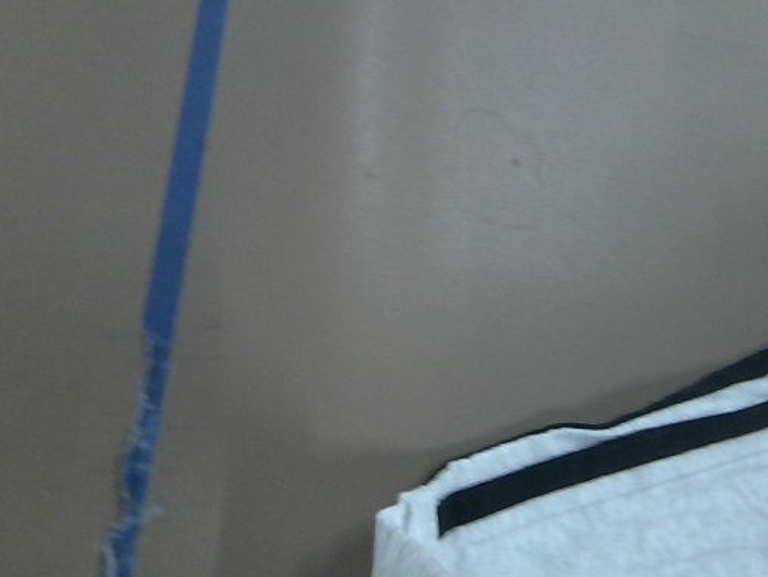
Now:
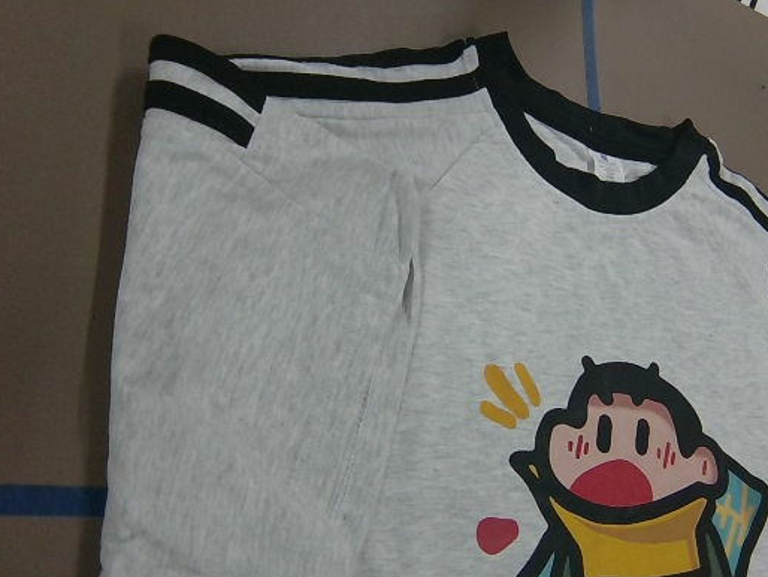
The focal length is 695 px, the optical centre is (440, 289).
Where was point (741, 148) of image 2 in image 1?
out of view
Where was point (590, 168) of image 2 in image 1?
out of view
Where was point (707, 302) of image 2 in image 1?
out of view
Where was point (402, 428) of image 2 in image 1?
out of view
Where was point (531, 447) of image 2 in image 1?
out of view
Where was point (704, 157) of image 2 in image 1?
out of view
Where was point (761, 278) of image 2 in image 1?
out of view
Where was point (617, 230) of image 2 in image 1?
out of view
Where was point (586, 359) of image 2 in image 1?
out of view
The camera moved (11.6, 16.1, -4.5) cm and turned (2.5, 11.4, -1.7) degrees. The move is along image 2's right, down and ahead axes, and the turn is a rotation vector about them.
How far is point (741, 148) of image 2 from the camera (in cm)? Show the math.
Same point in image 1: out of view, so can't triangulate
Estimated depth ~ 51.5 cm
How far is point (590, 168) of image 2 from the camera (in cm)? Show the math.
Same point in image 1: out of view, so can't triangulate
Estimated depth ~ 41.8 cm
